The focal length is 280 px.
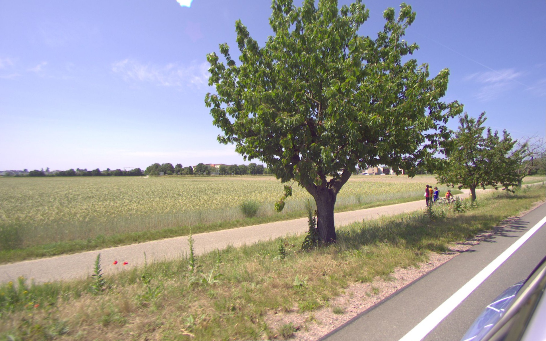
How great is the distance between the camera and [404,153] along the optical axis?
837 centimetres

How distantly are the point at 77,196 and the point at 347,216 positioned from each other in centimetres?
1526

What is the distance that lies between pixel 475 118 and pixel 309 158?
15343 mm

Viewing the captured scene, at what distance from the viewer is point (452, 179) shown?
57.9 ft

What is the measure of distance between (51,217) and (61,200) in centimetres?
377

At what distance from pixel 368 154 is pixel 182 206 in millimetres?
8772

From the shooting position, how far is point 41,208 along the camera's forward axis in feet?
37.9

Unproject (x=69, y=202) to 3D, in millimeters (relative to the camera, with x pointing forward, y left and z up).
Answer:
(13488, 9542, -1629)

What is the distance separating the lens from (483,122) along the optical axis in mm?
17147

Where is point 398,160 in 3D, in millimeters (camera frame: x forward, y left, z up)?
(7376, -3383, 166)

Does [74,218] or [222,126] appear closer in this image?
[222,126]

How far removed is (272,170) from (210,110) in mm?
2239

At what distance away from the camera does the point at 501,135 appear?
17.1m

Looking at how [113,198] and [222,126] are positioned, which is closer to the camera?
[222,126]

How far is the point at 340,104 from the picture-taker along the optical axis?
17.9 ft

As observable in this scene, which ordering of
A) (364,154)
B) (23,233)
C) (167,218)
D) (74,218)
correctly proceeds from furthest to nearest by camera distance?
(167,218) > (74,218) > (23,233) > (364,154)

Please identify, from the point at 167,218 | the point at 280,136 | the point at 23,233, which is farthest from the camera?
the point at 167,218

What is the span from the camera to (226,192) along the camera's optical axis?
19.2 metres

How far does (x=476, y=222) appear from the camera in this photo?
8.16 m

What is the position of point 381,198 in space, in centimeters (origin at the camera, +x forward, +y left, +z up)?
(2348, -931, -253)

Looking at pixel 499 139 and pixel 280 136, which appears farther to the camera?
pixel 499 139

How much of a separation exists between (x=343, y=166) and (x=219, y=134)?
3.51 m

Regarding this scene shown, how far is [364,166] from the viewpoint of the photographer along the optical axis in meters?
6.53
